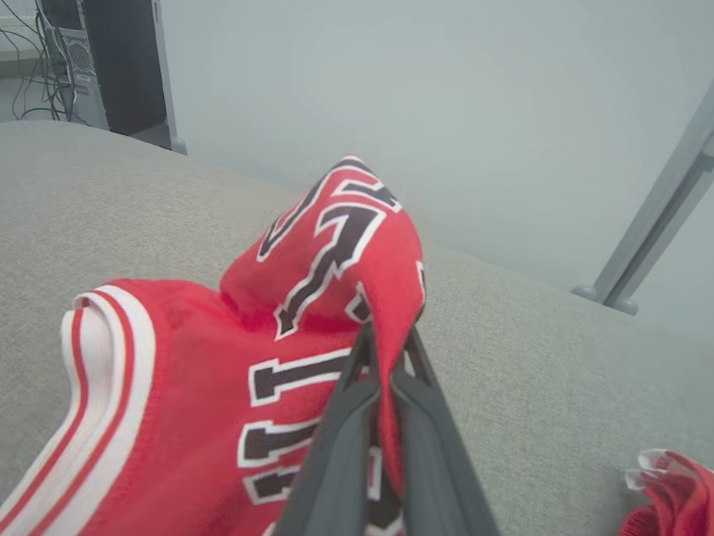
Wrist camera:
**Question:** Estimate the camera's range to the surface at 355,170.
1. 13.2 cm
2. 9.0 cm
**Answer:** 1

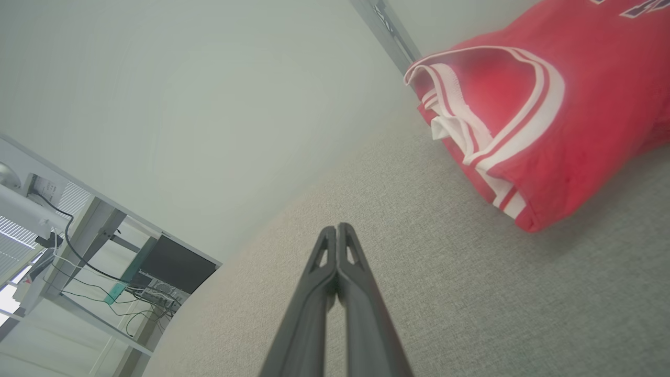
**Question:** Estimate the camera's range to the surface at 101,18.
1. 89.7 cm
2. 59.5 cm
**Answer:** 2

